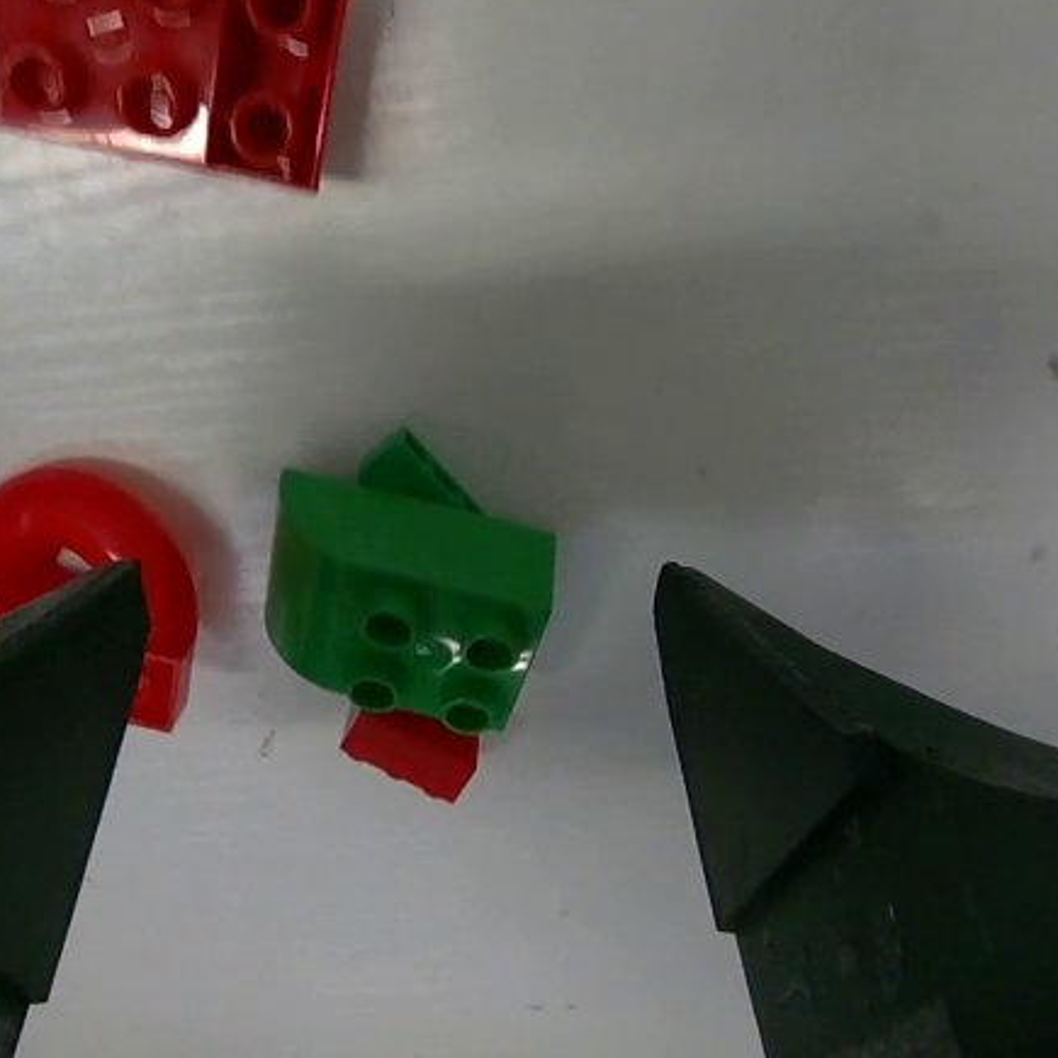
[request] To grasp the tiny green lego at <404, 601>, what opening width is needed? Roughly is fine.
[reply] Approx. 47 mm.
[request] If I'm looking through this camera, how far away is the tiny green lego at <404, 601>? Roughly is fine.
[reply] Approx. 146 mm.
